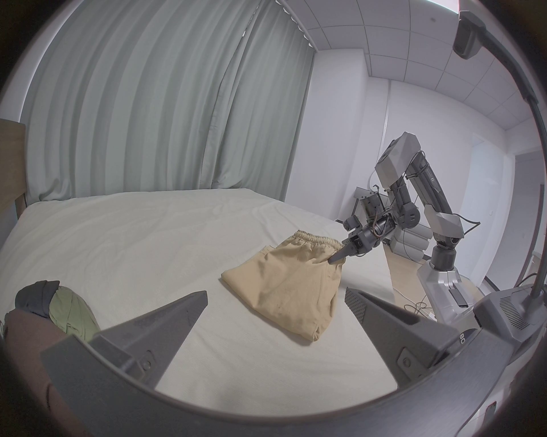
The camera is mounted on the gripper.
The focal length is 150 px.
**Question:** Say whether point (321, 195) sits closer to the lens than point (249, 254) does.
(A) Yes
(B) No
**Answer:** B

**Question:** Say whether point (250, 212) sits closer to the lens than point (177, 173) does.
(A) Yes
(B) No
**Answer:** A

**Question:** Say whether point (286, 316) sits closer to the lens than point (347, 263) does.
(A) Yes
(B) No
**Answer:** A

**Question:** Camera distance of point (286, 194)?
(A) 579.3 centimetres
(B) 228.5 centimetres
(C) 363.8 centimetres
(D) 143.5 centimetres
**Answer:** B

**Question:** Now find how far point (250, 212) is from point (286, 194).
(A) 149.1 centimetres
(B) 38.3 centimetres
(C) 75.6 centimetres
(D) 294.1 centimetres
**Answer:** A

